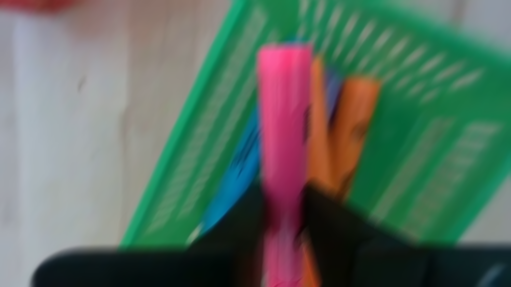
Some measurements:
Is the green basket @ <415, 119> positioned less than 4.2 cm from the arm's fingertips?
No.
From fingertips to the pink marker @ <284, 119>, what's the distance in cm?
Approx. 3.8 cm.
